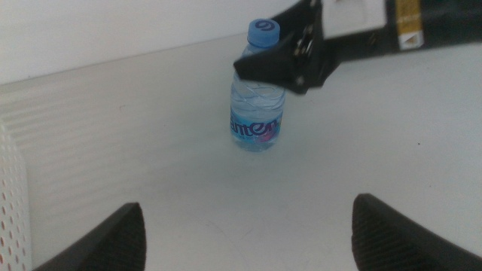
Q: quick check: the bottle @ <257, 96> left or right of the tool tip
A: Right
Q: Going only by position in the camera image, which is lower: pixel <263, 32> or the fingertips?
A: The fingertips
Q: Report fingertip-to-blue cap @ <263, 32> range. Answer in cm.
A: 25.2 centimeters
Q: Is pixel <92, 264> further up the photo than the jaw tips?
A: No
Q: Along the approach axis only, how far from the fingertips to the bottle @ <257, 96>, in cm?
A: 26.3 centimeters
